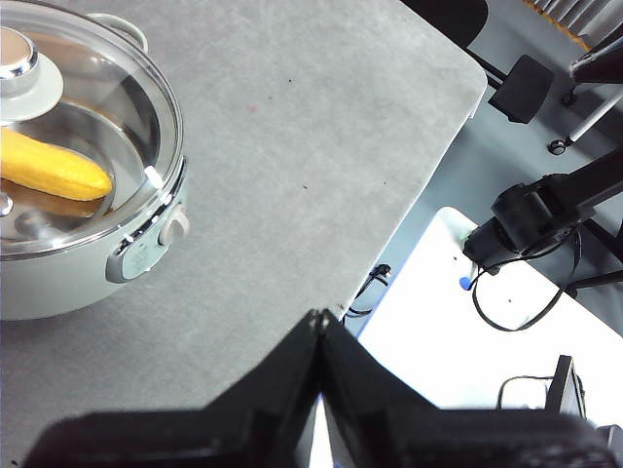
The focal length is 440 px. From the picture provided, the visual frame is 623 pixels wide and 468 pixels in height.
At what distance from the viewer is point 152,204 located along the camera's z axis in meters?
0.34

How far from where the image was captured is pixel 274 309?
478 millimetres

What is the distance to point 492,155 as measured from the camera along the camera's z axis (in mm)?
2093

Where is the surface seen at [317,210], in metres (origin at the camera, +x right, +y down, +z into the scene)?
(-0.001, -0.031, 0.562)

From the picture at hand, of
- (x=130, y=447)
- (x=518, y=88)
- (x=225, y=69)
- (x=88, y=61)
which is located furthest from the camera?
(x=518, y=88)

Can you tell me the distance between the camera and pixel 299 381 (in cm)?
9.0

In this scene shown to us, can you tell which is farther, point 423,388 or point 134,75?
point 423,388

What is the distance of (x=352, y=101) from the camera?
0.69m

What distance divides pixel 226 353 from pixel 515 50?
2818 millimetres

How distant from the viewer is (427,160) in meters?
0.68

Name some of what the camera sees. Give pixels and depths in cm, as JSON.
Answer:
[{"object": "pot", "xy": [88, 263], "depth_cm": 32.4}, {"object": "yellow corn", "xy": [54, 169], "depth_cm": 34.5}]

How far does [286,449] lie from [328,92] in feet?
2.13

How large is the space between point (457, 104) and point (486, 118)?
5.236ft

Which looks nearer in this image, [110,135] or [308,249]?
[110,135]

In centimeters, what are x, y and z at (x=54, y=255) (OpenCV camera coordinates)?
(-17.6, 1.4, 29.6)

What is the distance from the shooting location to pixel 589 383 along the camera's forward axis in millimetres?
590

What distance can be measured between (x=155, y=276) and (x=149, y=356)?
3.16 inches

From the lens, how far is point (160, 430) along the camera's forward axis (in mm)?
54
